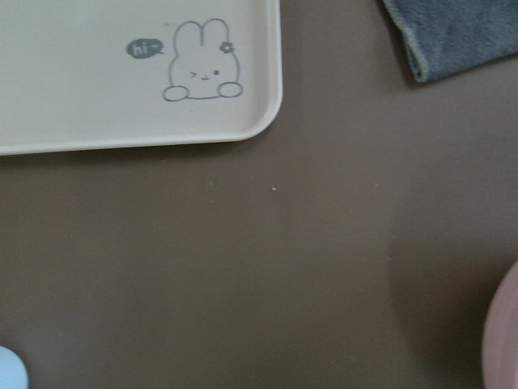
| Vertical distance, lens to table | 27.4 cm. |
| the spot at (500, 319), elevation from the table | 6.0 cm. |
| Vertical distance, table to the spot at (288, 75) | 0.0 cm. |
